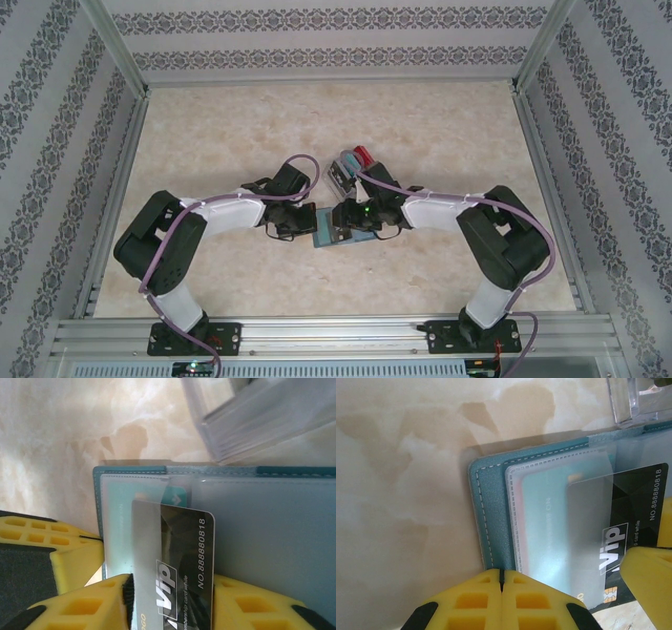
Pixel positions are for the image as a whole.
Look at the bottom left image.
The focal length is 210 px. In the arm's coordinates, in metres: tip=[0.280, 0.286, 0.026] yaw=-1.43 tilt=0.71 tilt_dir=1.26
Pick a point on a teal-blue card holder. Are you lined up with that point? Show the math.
Teal-blue card holder: at (273, 535)
Going straight down, the gripper lands at: (171, 583)
Error right in the image ≈ 0.039 m
Error up in the image ≈ 0.027 m
Image right, in the arm's axes = (cos(yaw), sin(yaw)) = (cos(-1.43), sin(-1.43)) = (0.140, -0.990)
Image up, in the arm's axes = (-sin(yaw), cos(yaw)) = (0.990, 0.140)
Move = error right · image right + error up · image up = 0.039 · (0.140, -0.990) + 0.027 · (0.990, 0.140) = (0.032, -0.035) m
Target = tip + move = (0.280, 0.286) + (0.032, -0.035) = (0.312, 0.251) m
Length of the move = √(0.032² + (-0.035)²) = 0.047 m
Lined up (within 0.02 m)? 0.047 ≥ 0.02, so no
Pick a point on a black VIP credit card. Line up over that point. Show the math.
Black VIP credit card: at (184, 546)
Going straight down, the gripper lands at: (171, 583)
Error right in the image ≈ 0.008 m
Error up in the image ≈ 0.020 m
Image right, in the arm's axes = (cos(yaw), sin(yaw)) = (cos(-1.43), sin(-1.43)) = (0.140, -0.990)
Image up, in the arm's axes = (-sin(yaw), cos(yaw)) = (0.990, 0.140)
Move = error right · image right + error up · image up = 0.008 · (0.140, -0.990) + 0.020 · (0.990, 0.140) = (0.021, -0.005) m
Target = tip + move = (0.280, 0.286) + (0.021, -0.005) = (0.301, 0.281) m
Length of the move = √(0.021² + (-0.005)²) = 0.022 m
Lined up before the move (within 0.02 m)? 0.022 ≥ 0.02, so no
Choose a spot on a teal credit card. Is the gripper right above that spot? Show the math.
Teal credit card: at (176, 496)
Going straight down, the gripper lands at: (171, 583)
Error right in the image ≈ -0.003 m
Error up in the image ≈ 0.039 m
Image right, in the arm's axes = (cos(yaw), sin(yaw)) = (cos(-1.43), sin(-1.43)) = (0.140, -0.990)
Image up, in the arm's axes = (-sin(yaw), cos(yaw)) = (0.990, 0.140)
Move = error right · image right + error up · image up = -0.003 · (0.140, -0.990) + 0.039 · (0.990, 0.140) = (0.038, 0.008) m
Target = tip + move = (0.280, 0.286) + (0.038, 0.008) = (0.318, 0.294) m
Length of the move = √(0.038² + 0.008²) = 0.039 m
Lined up (within 0.02 m)? 0.039 ≥ 0.02, so no
